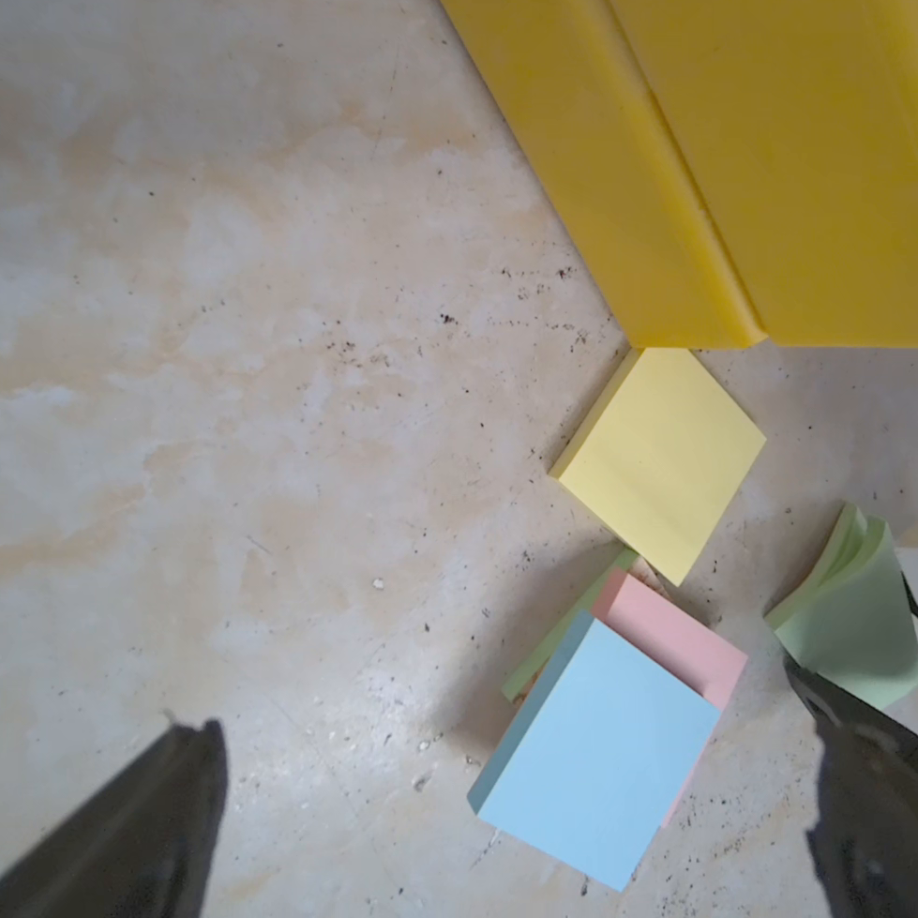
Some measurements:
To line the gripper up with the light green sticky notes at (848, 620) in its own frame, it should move 171 mm to the right and 142 mm down.
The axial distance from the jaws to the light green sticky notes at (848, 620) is 154 mm.
